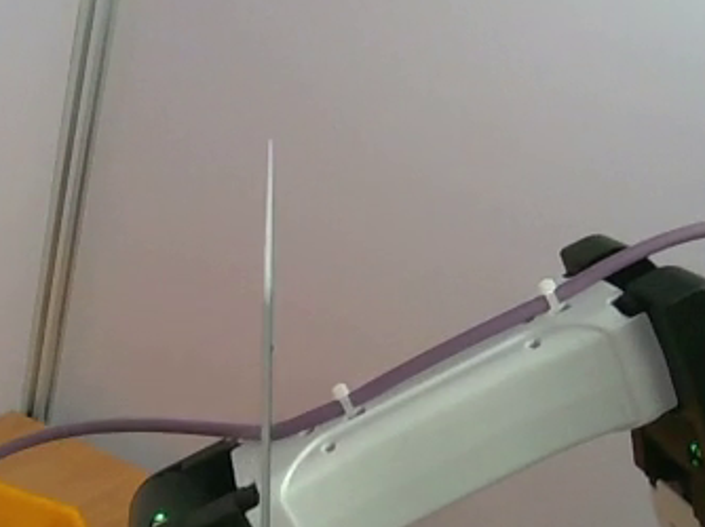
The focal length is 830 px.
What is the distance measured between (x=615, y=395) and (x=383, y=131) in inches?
20.10

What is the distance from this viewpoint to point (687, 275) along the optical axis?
345mm

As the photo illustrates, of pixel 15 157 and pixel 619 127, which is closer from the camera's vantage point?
pixel 619 127

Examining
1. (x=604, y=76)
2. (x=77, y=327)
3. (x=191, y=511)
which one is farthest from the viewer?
(x=77, y=327)

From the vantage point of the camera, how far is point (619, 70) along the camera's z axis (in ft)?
2.431

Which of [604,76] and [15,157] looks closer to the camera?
[604,76]

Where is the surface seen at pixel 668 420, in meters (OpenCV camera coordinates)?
(0.132, 0.067, 0.360)

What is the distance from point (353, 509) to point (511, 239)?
1.623 feet

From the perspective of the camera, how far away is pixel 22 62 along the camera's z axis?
2.689ft

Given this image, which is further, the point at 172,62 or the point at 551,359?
the point at 172,62

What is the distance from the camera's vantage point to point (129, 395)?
0.937m

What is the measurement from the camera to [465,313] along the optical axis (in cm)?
80.9

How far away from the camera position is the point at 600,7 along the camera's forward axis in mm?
740

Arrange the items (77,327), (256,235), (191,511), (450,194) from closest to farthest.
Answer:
(191,511), (450,194), (256,235), (77,327)

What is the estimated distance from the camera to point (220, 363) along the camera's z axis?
0.896 m

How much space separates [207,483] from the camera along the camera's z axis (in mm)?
349

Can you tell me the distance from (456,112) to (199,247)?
0.999 ft

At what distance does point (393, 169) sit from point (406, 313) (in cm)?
14.0

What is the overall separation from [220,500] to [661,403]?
18.2 cm

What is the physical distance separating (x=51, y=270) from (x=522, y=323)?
2.337ft

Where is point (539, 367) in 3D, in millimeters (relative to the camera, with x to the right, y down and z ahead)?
(74, 42, 338)

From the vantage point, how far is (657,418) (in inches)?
13.80

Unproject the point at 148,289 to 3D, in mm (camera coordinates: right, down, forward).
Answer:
(-230, 30, 916)
